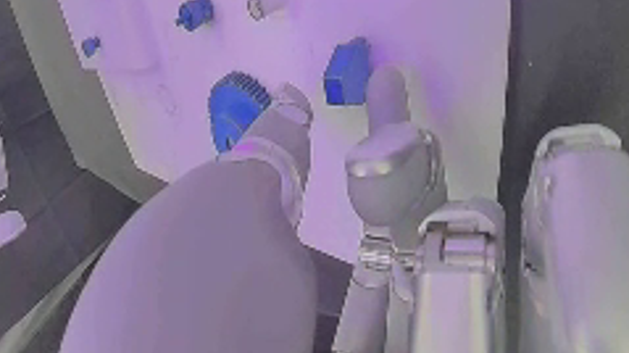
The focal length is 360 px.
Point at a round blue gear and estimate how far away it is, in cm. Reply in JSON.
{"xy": [235, 101], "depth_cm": 20.2}
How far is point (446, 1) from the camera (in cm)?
12.1
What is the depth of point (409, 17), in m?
0.13
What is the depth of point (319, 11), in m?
0.15
